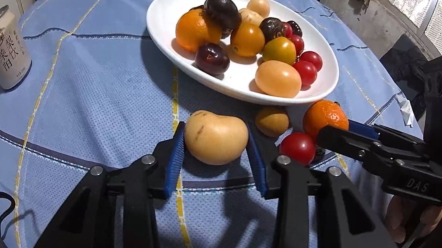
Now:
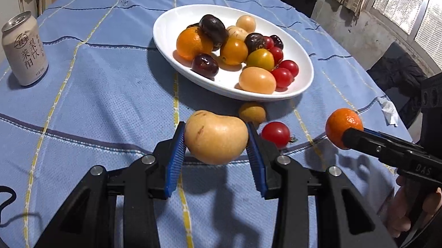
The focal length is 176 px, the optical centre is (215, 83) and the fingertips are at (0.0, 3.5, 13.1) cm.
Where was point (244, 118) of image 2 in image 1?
[262, 128]
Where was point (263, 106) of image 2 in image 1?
[285, 112]
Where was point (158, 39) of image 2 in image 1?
[152, 25]
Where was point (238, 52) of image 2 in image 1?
[253, 41]
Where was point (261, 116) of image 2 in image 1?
[284, 126]
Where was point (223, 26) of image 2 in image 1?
[235, 7]
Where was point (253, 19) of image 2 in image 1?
[266, 2]
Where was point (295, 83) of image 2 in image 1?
[320, 80]
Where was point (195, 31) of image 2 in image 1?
[199, 14]
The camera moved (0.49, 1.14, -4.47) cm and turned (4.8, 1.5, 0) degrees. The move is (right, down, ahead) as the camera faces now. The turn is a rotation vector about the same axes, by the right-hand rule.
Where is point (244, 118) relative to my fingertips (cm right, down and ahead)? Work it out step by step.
In image 1: (262, 128)
Lens distortion: small
With the camera's turn undone = (262, 128) rotated by (-4.8, -1.5, 0) degrees = (258, 144)
Disparity in y = 144 - 118 = 26 px
Pixels from centre = 144 - 83 = 61 px
Depth = (focal length · move down - pixels from centre · move ahead) / disparity = (176 · 1.14 - 61 · (-4.47)) / 26 = (200.64 - (-272.67)) / 26 = 473.31 / 26 = 18.2 cm
Right of the camera = (x - centre x) · depth / focal length = (244 - 215) · 18.2 / 176 = 3.0 cm
Down from the camera = (y - centre y) · depth / focal length = (118 - 83) · 18.2 / 176 = 3.6 cm
From the fingertips = (right, down, depth) - fingertips = (3.0, 3.6, 18.2) - (0.0, 3.5, 13.1) = (3.0, 0.1, 5.1) cm
Between the fingers? no
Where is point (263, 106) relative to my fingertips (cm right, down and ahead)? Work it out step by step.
In image 1: (285, 112)
Lens distortion: small
With the camera's turn undone = (285, 112) rotated by (-4.8, -1.5, 0) degrees = (281, 127)
Disparity in y = 127 - 106 = 21 px
Pixels from centre = 127 - 83 = 44 px
Depth = (focal length · move down - pixels from centre · move ahead) / disparity = (176 · 1.14 - 44 · (-4.47)) / 21 = (200.64 - (-196.68)) / 21 = 397.32 / 21 = 18.9 cm
Right of the camera = (x - centre x) · depth / focal length = (263 - 215) · 18.9 / 176 = 5.2 cm
Down from the camera = (y - centre y) · depth / focal length = (106 - 83) · 18.9 / 176 = 2.5 cm
From the fingertips = (right, down, depth) - fingertips = (5.2, 2.5, 18.9) - (0.0, 3.5, 13.1) = (5.2, -1.0, 5.8) cm
Between the fingers? no
